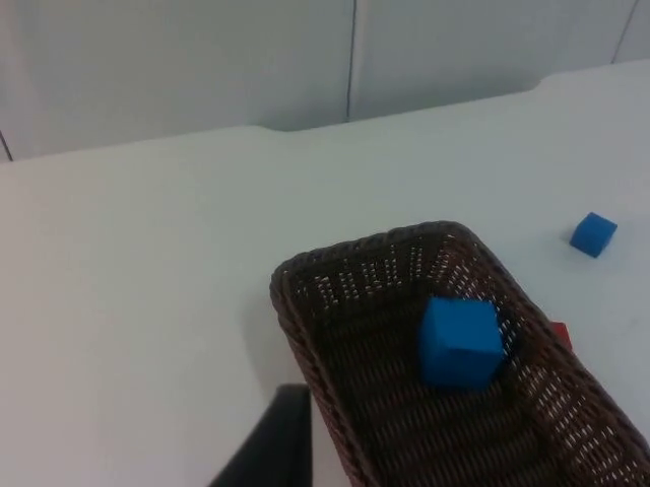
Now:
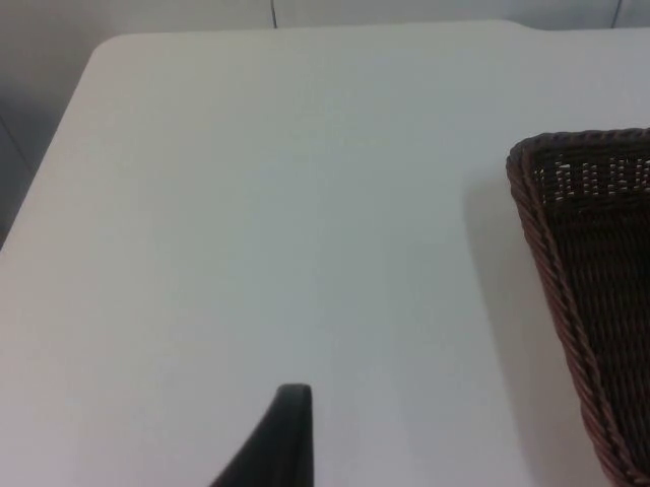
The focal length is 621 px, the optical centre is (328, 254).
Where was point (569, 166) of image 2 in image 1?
[328, 278]
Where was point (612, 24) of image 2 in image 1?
[347, 117]
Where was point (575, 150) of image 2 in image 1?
[330, 264]
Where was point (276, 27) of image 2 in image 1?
[11, 161]
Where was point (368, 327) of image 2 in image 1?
out of view
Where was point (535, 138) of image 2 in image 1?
[292, 261]
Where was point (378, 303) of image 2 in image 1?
[168, 463]
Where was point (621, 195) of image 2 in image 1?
[378, 293]
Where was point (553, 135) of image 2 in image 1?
[307, 254]
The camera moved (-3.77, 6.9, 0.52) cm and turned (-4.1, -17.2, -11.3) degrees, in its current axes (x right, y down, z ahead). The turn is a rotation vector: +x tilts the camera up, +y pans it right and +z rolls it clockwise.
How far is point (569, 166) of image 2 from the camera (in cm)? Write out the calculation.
Match in image 1: (328, 278)
Lens distortion: small
With the camera's turn undone = (328, 278) rotated by (4.1, 17.2, 11.3) degrees = (518, 252)
Parallax in y = 252 - 166 = 86 px
Pixels from centre = 252 - 254 = -2 px
Depth = (focal length × move down - pixels from centre × move ahead) / parallax = (621 × 6.9 - (-2) × 0.52) / 86 = (4284.9 - (-1.04)) / 86 = 4285.94 / 86 = 49.8 cm
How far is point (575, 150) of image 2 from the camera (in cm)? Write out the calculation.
Match in image 1: (330, 264)
Lens distortion: small
With the camera's turn undone = (330, 264) rotated by (4.1, 17.2, 11.3) degrees = (524, 238)
Parallax in y = 238 - 150 = 88 px
Pixels from centre = 238 - 254 = -16 px
Depth = (focal length × move down - pixels from centre × move ahead) / parallax = (621 × 6.9 - (-16) × 0.52) / 88 = (4284.9 - (-8.32)) / 88 = 4293.22 / 88 = 48.8 cm
